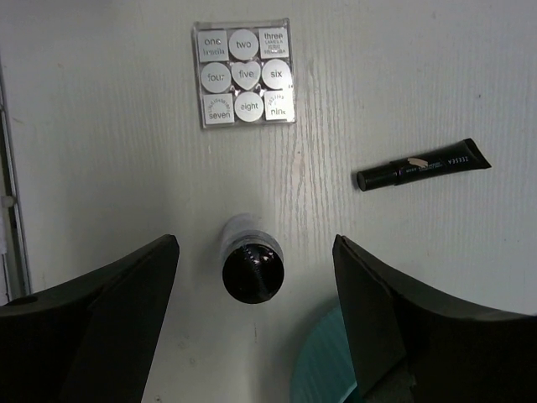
If this photo were flipped top-to-bottom, which side of the black tube would the square palette be on: left or right? Left
To stop the black tube from being pushed sideways into the square palette, which side of the black tube should a stopper go on, right or left, as the camera sees it? Left
